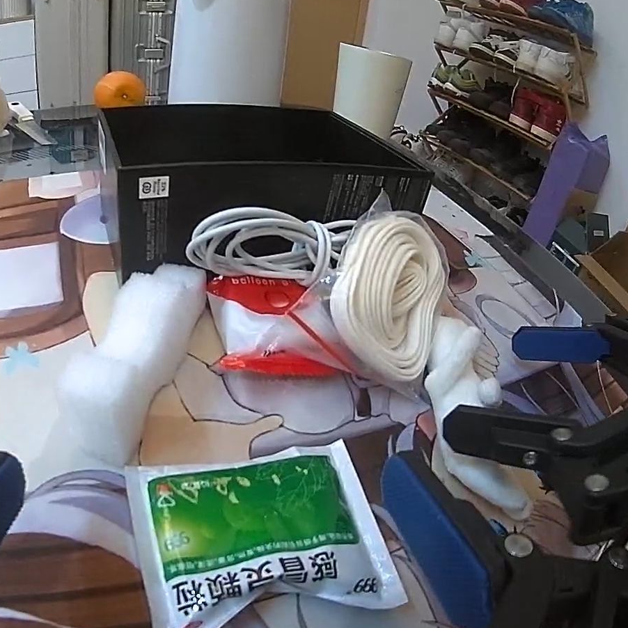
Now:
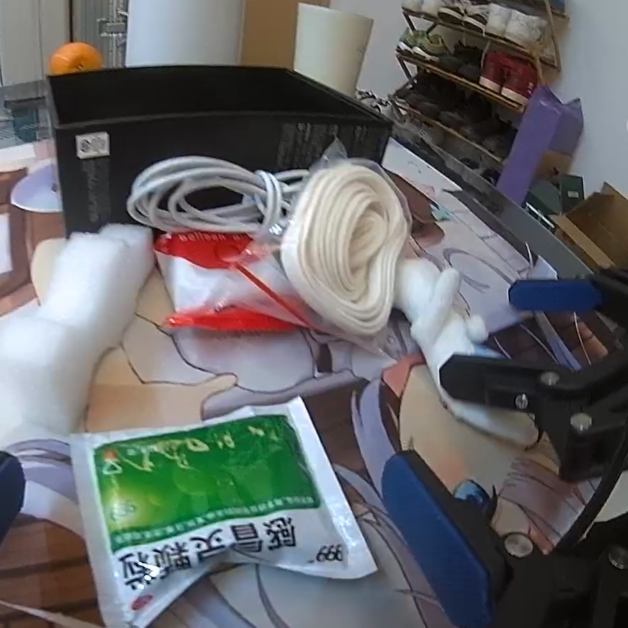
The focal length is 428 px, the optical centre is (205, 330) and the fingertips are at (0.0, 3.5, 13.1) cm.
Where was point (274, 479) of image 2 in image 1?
[318, 516]
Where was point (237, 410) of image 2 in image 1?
[284, 450]
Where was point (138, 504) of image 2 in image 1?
[192, 536]
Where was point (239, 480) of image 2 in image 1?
[285, 516]
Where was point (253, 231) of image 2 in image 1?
[301, 278]
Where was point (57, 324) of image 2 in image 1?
[120, 362]
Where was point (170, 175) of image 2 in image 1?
[229, 224]
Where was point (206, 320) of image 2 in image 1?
[257, 364]
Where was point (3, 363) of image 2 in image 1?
[66, 398]
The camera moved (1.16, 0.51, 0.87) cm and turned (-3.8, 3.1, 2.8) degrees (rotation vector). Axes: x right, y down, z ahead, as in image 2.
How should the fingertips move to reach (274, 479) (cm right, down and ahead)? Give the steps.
Match in image 1: (318, 516)
Lens distortion: too large to triangulate
Depth by eye ≈ 12.6 cm
Right of the camera ≈ 2.2 cm
Down from the camera ≈ 4.6 cm
From the fingertips = (right, down, depth) - fingertips = (2.2, 4.6, 12.6) - (0.0, 3.5, 13.1) = (2.2, 1.1, -0.5) cm
Between the fingers? maybe
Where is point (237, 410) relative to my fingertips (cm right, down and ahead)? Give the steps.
Match in image 1: (284, 450)
Lens distortion: too large to triangulate
Depth by eye ≈ 15.5 cm
Right of the camera = (x - centre x) · depth / focal length = (237 - 205) · 15.5 / 428 = 1.2 cm
Down from the camera = (y - centre y) · depth / focal length = (410 - 330) · 15.5 / 428 = 2.9 cm
From the fingertips = (right, down, depth) - fingertips = (1.2, 2.9, 15.5) - (0.0, 3.5, 13.1) = (1.2, -0.6, 2.4) cm
Between the fingers? no
